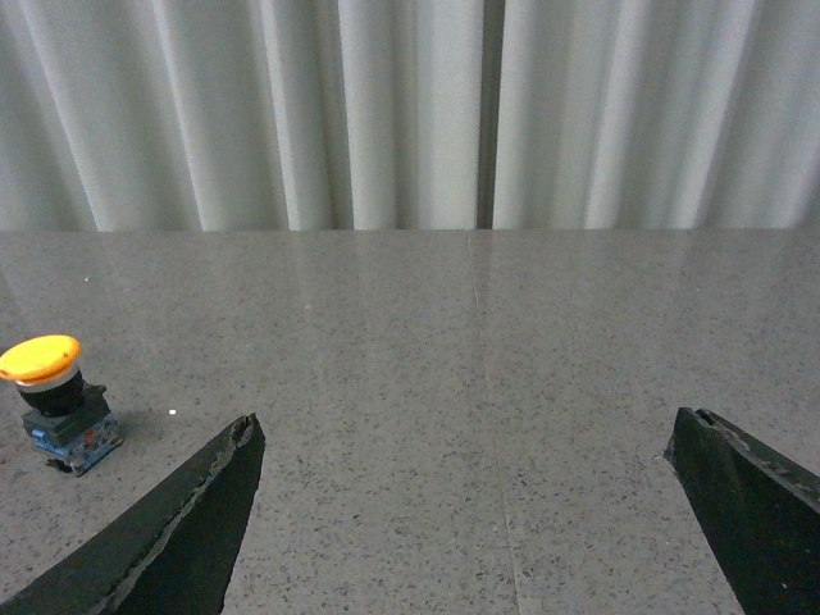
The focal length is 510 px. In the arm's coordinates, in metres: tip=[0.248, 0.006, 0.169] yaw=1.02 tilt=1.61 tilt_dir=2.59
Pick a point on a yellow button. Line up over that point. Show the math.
Yellow button: pixel (39, 359)
Going straight down, the gripper lands: below the picture
Offset right in the picture ≈ -0.209 m
Offset up in the picture ≈ 0.147 m
Picture right, in the arm's axes = (cos(yaw), sin(yaw)) = (cos(1.02), sin(1.02)) = (0.523, 0.852)
Picture up, in the arm's axes = (-sin(yaw), cos(yaw)) = (-0.852, 0.523)
Move = offset right × picture right + offset up × picture up = -0.209 × (0.523, 0.852) + 0.147 × (-0.852, 0.523) = (-0.235, -0.101) m
Goal = tip + move = (0.248, 0.006) + (-0.235, -0.101) = (0.013, -0.095) m
Length of the move = √((-0.235)² + (-0.101)²) = 0.256 m
Lined up to begin with (within 0.02 m)? 0.256 ≥ 0.02, so no
